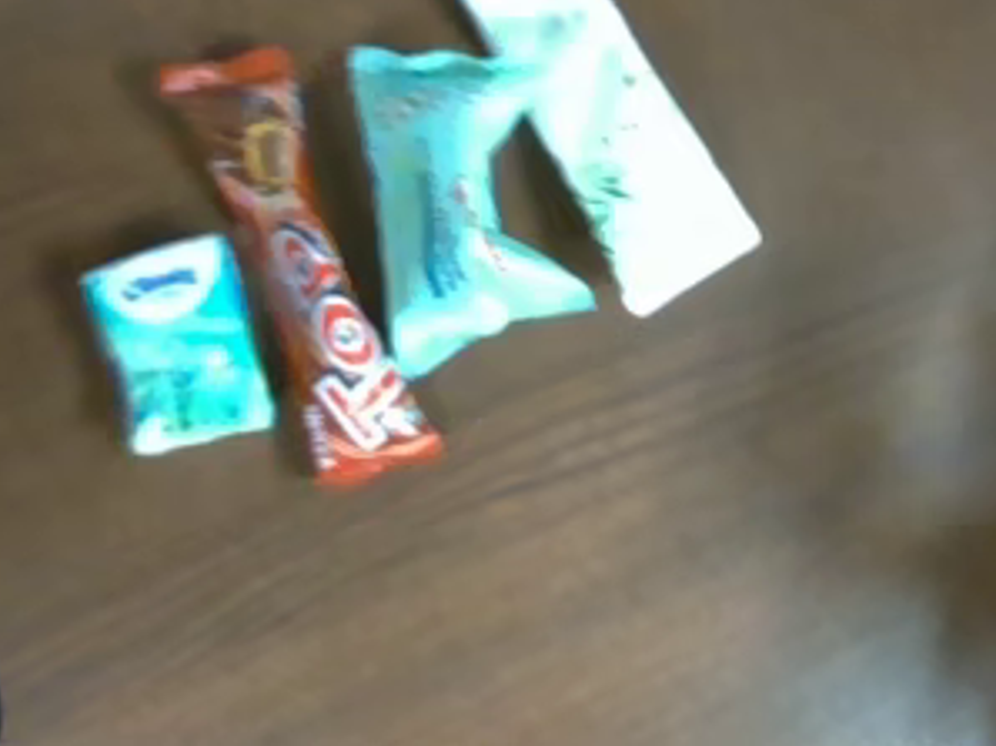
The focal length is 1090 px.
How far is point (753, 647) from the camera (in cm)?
45.5
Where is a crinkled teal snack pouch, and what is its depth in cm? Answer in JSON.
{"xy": [442, 102], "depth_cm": 40.5}
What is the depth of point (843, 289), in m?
0.48
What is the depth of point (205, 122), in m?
0.42
